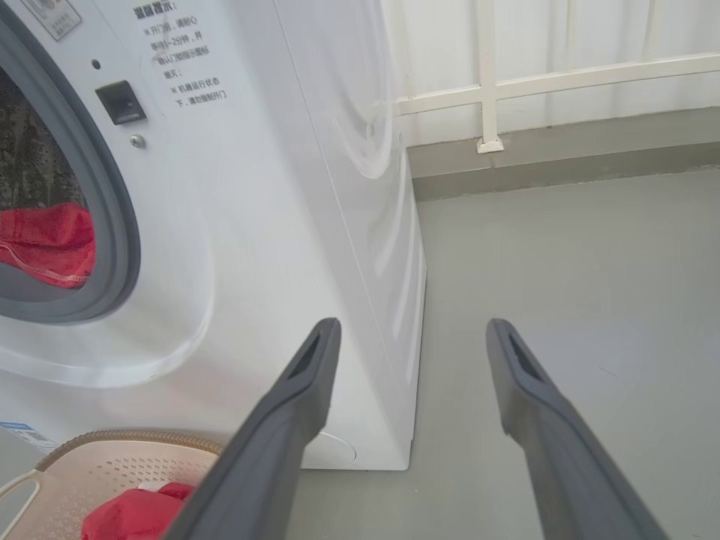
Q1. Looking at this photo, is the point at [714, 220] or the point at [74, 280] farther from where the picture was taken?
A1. The point at [714, 220]

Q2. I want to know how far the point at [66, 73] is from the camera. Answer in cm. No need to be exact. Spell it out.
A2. Twenty-two centimetres

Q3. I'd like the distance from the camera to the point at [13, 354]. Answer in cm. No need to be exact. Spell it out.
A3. Forty-two centimetres

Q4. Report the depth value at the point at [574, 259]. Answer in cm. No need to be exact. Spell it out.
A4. Sixty-five centimetres

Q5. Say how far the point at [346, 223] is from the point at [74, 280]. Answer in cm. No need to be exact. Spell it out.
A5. Thirty centimetres

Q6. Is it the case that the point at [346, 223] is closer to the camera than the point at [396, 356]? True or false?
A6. True

